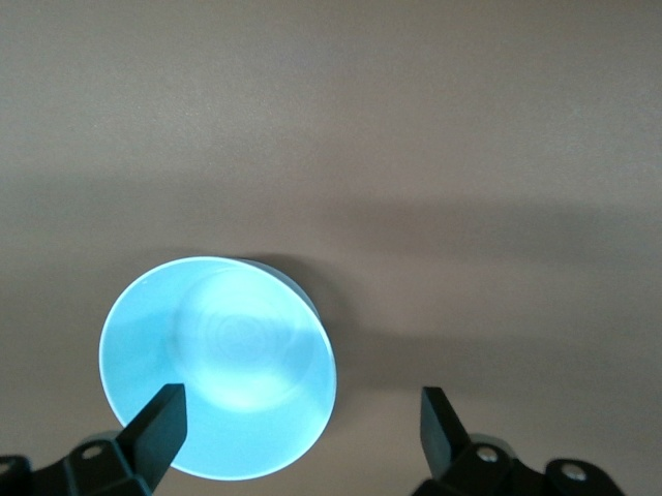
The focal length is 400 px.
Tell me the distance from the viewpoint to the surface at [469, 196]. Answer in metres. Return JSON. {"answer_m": 0.209}
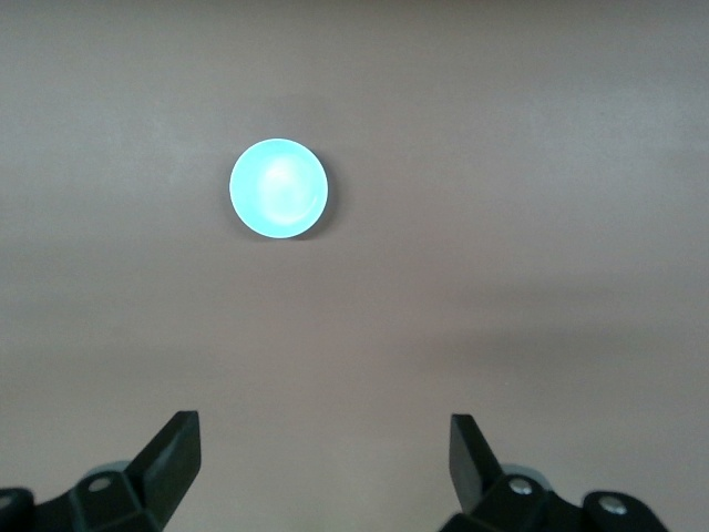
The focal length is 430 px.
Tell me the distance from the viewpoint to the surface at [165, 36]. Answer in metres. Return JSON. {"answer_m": 0.533}
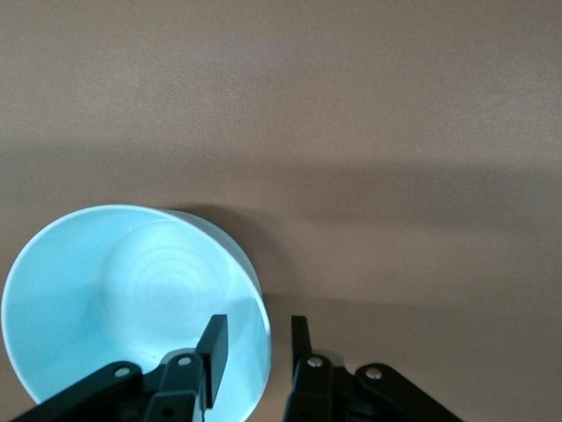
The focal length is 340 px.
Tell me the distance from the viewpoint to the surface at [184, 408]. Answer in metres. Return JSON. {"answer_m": 0.089}
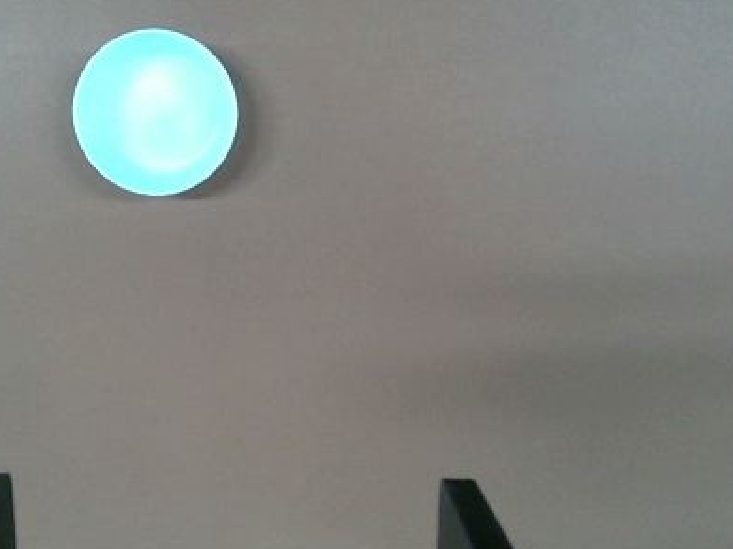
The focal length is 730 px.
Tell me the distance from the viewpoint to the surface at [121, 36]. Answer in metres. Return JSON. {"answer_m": 0.503}
